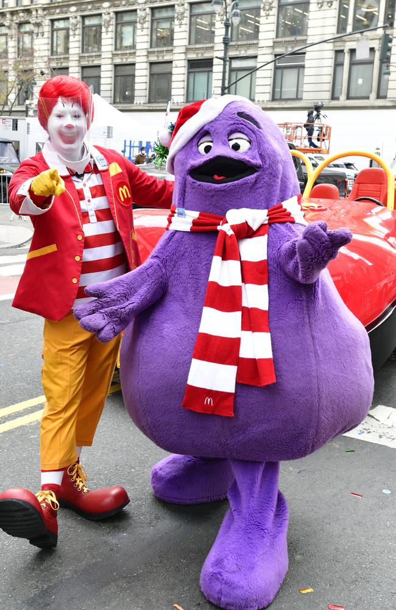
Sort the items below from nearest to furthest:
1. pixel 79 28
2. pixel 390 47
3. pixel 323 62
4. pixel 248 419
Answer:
pixel 248 419 → pixel 390 47 → pixel 323 62 → pixel 79 28

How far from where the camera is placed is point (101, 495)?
2896 millimetres

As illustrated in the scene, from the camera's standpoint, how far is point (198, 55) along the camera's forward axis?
39.0m

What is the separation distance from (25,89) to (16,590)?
44.3 meters

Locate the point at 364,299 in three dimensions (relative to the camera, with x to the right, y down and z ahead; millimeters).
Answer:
(1021, -32, 3854)

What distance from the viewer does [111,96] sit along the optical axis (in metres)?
42.8

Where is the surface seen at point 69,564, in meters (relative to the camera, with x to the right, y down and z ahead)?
(-0.52, 1.06, 2.57)

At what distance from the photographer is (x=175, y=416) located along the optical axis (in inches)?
91.3

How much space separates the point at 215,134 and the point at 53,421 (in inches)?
52.6

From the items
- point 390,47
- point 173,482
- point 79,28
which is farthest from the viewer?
point 79,28

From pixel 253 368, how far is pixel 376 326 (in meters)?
2.02

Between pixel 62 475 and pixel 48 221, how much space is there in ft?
3.52

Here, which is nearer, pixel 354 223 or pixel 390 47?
pixel 354 223

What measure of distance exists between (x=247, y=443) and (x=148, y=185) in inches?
52.9

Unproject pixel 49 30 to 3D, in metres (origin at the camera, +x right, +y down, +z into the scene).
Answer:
(-10.76, -19.78, 45.41)

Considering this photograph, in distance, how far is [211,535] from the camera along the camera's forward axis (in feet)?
9.20

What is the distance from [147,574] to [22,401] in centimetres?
224

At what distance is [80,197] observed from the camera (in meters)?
2.66

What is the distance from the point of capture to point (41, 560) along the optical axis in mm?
2590

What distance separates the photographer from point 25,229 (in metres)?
13.9

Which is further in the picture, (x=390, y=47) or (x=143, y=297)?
(x=390, y=47)

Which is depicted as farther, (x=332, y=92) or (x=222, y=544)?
(x=332, y=92)

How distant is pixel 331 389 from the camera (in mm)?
2283
